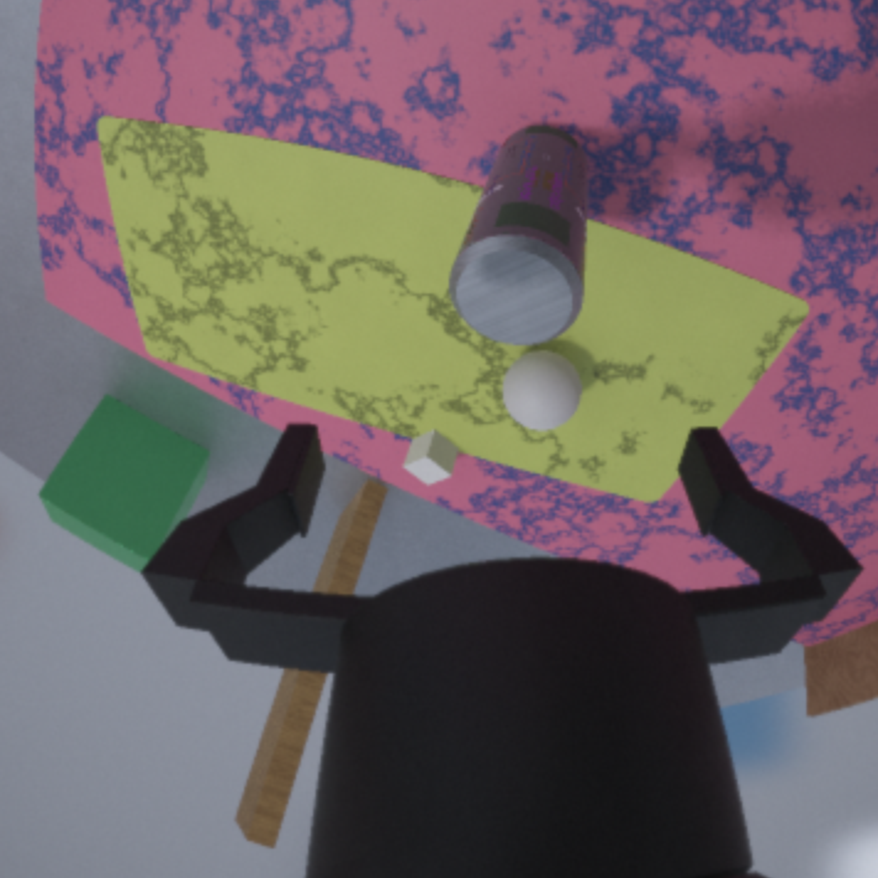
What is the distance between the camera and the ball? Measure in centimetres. 36.4cm
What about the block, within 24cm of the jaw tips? no
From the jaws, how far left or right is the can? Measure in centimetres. right: 1.0cm
